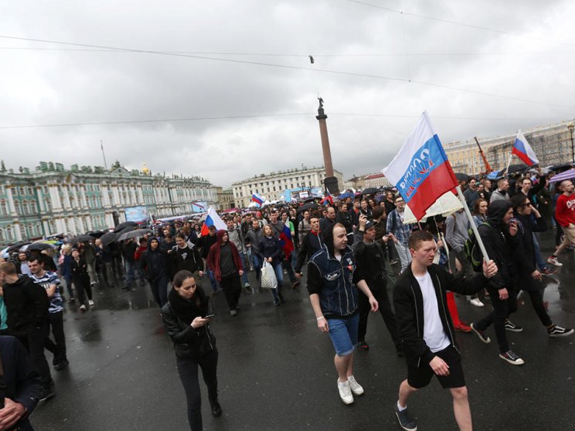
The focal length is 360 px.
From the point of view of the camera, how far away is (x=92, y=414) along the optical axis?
4483 mm

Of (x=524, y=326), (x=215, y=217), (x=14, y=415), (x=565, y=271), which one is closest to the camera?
(x=14, y=415)

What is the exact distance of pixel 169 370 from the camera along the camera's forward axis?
5339mm

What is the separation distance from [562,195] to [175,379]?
7.61 metres

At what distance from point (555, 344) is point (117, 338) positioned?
23.8 ft

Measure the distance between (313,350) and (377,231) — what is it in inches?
93.8

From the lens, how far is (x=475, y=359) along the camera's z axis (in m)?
4.03

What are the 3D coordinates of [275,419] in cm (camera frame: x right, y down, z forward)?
(-11, 207, 362)

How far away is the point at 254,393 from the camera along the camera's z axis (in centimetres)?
424

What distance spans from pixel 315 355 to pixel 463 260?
2.82 m

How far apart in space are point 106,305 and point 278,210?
7734 mm

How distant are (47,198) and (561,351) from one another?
97.6 metres

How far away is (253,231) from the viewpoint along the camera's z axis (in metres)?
8.87

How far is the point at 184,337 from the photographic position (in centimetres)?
324

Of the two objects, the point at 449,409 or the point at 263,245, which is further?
the point at 263,245

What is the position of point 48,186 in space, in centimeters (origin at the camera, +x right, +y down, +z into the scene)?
(-5086, -599, 8414)

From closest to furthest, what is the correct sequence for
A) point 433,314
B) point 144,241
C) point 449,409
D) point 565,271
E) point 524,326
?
point 433,314 < point 449,409 < point 524,326 < point 565,271 < point 144,241

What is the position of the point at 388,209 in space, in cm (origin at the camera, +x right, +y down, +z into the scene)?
(364, -21, 1264)

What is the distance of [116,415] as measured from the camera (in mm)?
4352

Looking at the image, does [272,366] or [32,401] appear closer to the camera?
[32,401]

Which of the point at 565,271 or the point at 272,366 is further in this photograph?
the point at 565,271

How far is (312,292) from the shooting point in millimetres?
3618

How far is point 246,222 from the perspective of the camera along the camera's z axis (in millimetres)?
14425
